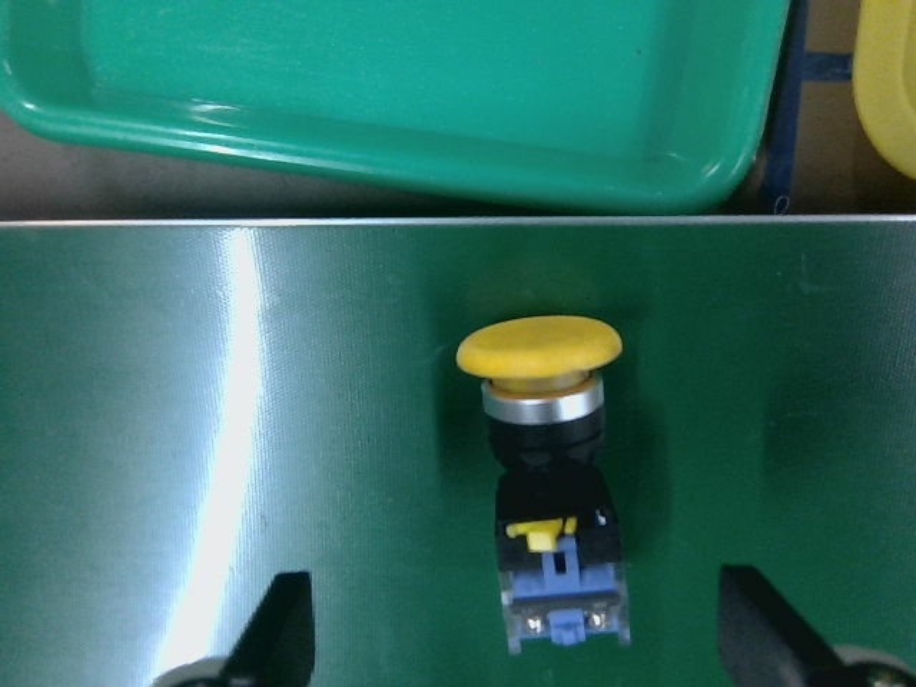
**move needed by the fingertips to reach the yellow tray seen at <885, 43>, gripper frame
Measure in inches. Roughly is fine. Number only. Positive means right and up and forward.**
4, 6, 2

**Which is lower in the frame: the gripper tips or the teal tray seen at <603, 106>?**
the gripper tips

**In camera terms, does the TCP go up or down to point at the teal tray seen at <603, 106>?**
up

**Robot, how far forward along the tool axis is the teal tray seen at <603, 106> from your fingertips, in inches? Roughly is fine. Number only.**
3

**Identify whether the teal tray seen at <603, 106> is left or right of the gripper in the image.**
right

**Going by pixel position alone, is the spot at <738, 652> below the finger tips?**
yes

